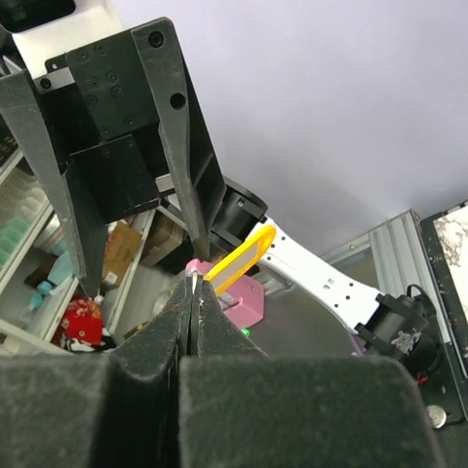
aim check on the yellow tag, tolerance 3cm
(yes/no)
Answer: yes
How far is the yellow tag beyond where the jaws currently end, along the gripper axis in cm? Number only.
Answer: 1.4
